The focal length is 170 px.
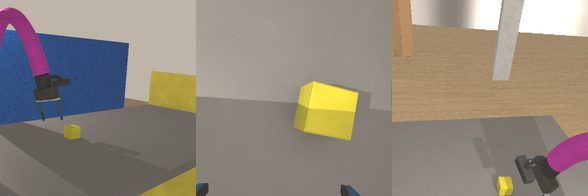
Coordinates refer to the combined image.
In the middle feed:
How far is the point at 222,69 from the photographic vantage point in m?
0.166

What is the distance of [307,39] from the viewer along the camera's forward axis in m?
0.187

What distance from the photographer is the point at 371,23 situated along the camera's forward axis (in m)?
0.207

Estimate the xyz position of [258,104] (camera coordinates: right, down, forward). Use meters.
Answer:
(-0.035, 0.006, 0.171)

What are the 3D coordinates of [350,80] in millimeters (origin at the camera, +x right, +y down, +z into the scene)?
(64, -20, 196)

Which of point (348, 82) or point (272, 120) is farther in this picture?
point (348, 82)

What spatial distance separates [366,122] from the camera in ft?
0.648

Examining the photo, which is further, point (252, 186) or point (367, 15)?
point (367, 15)

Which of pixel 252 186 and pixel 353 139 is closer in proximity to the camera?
pixel 252 186

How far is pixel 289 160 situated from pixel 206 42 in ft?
0.465

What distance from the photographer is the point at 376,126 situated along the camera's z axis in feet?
0.656

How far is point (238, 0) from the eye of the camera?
173mm

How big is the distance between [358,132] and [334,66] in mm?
78

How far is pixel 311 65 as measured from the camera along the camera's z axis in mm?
187

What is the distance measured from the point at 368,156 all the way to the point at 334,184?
50 millimetres

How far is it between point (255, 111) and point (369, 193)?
0.509 ft

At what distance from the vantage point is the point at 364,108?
198mm

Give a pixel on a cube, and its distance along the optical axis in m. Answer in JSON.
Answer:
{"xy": [326, 110], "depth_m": 0.142}
